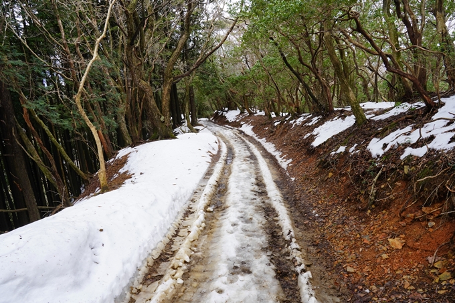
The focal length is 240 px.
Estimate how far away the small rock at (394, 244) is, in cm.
361.3
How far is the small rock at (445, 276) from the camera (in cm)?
279.6
